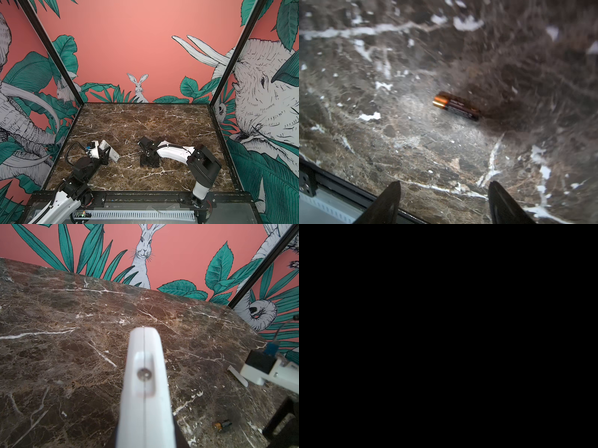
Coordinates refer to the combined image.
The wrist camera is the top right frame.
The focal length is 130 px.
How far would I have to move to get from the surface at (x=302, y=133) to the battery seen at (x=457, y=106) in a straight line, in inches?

9.8 in

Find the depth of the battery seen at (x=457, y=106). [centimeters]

11.2 cm

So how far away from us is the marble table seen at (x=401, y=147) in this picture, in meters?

0.152 m

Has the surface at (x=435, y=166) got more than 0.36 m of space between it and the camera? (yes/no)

no

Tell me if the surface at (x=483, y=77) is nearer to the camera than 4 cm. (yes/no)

no

